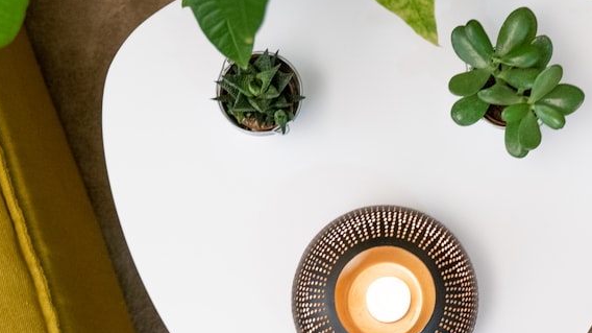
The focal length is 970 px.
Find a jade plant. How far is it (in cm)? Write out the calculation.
Pixel: (511, 81)
Endpoints: (470, 20), (541, 140)
Size in pixels = sqrt((541 - 470)^2 + (140 - 20)^2) = 139 px
Physical size ≈ 13.0 cm
Depth = focal length * physical size / size in pixels = 970 * 13.0 / 139 = 90.7 cm
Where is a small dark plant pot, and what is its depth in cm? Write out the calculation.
Pixel: (252, 122)
Endpoints: (227, 119), (299, 75)
Size in pixels = sqrt((299 - 227)^2 + (119 - 75)^2) = 84 px
Physical size ≈ 8.3 cm
Depth = focal length * physical size / size in pixels = 970 * 8.3 / 84 = 95.8 cm
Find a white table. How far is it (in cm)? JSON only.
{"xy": [374, 156], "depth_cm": 99.8}
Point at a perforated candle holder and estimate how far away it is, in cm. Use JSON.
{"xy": [385, 299], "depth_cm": 92.8}
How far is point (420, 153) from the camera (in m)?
0.998
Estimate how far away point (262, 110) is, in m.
0.928
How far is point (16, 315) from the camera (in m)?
0.989
